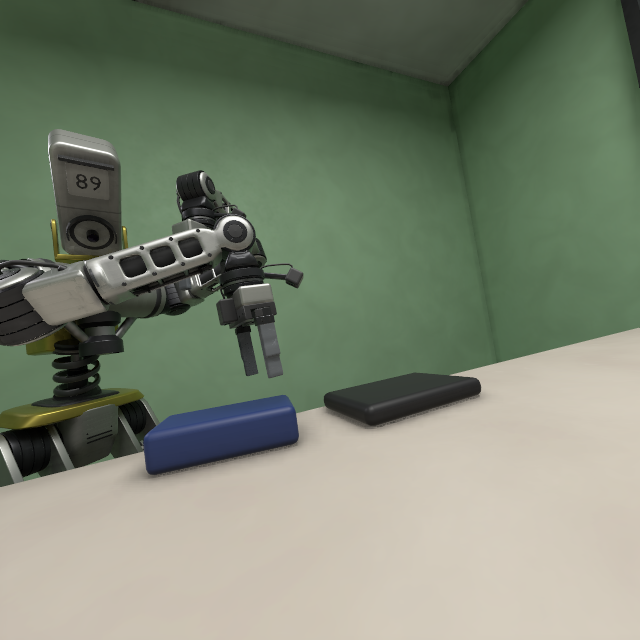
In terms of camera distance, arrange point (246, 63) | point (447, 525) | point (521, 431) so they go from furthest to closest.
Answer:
point (246, 63), point (521, 431), point (447, 525)

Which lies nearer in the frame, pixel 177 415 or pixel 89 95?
pixel 177 415

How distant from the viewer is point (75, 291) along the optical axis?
366 millimetres

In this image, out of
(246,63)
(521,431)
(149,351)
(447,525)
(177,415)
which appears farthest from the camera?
(246,63)

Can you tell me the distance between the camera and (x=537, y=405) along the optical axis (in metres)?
0.387

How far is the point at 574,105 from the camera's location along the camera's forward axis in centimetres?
205.6

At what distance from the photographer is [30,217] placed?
1.568 meters

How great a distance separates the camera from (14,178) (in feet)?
5.117

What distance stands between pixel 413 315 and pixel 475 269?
2.986 feet

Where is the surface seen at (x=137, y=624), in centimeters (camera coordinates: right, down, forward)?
(-9.3, 15.5, 14.9)

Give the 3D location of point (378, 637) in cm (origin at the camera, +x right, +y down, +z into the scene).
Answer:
(2.5, 13.7, 12.6)

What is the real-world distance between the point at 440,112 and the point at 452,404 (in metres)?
3.404

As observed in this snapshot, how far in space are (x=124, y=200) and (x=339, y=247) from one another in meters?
1.428

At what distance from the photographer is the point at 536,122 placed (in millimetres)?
2281

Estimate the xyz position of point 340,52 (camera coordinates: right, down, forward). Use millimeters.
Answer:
(171, -2225, 2438)

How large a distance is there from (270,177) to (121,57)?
43.53 inches

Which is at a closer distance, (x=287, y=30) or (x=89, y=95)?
(x=89, y=95)

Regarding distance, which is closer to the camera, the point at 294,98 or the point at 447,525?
the point at 447,525

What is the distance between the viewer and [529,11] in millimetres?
2242

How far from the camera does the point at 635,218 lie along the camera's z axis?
1842 mm

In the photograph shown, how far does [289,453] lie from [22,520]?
25.7cm

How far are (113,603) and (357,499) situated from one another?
161mm

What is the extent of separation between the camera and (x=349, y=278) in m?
2.283
